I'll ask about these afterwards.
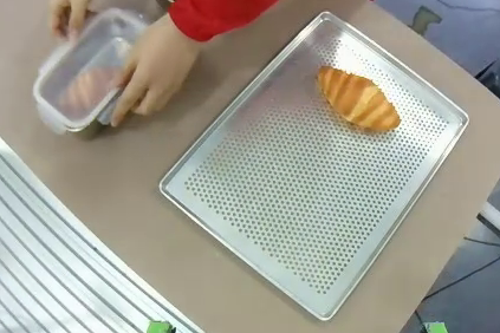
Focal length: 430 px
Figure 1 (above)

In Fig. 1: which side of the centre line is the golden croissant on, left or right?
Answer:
right
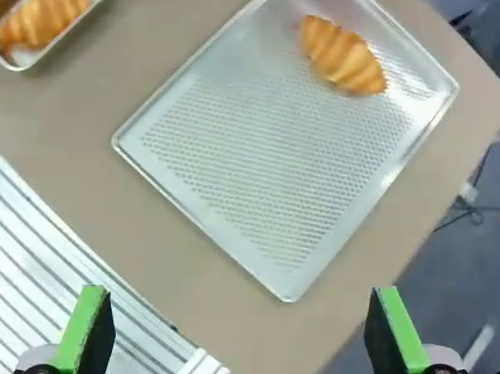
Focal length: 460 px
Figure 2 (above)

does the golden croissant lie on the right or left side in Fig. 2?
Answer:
right
